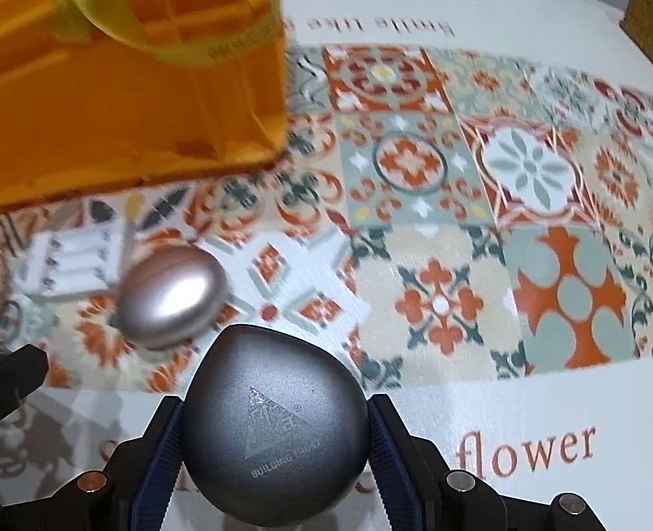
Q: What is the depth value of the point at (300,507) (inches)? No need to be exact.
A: ~3 inches
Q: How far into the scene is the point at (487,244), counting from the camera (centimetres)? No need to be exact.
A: ~23 centimetres
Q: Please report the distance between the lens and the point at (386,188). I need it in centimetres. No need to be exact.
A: ~25 centimetres
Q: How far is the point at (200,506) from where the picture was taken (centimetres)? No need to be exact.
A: ~16 centimetres
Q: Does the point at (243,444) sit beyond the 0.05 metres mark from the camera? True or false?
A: True
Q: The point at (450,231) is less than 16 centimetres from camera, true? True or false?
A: False
